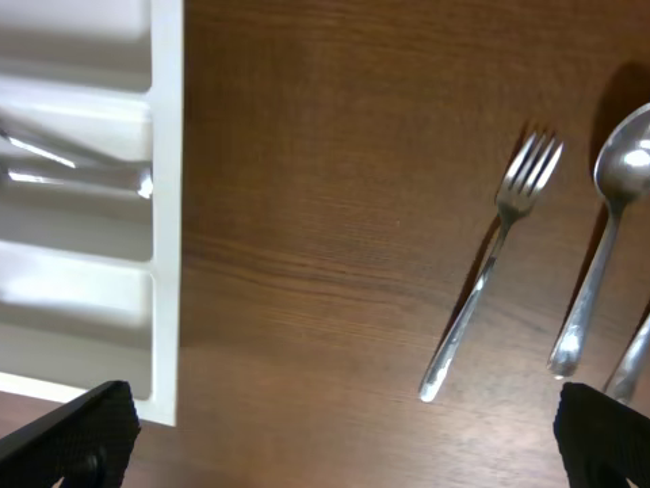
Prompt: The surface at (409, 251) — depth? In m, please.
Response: 0.302 m

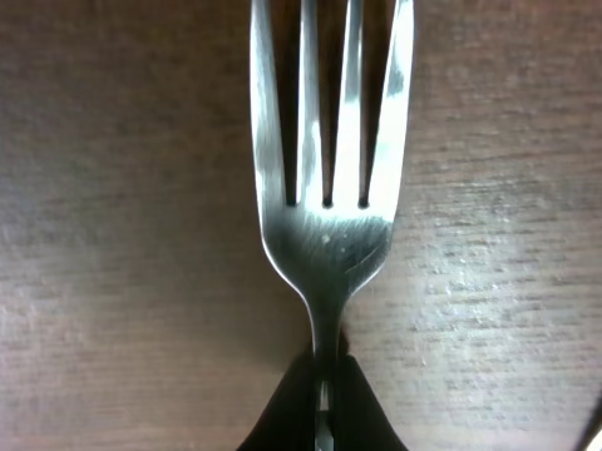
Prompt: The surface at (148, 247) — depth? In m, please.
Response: 0.082 m

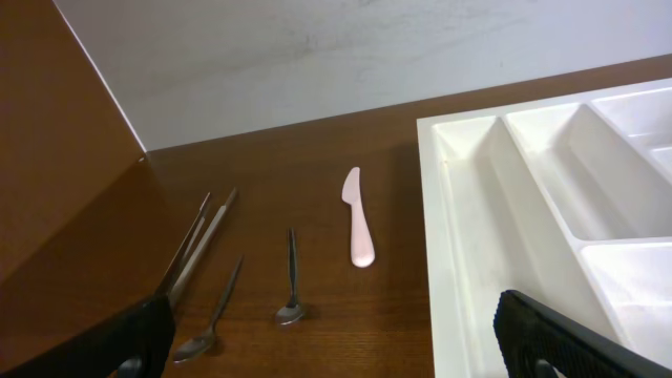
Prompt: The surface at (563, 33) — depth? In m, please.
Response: 0.478 m

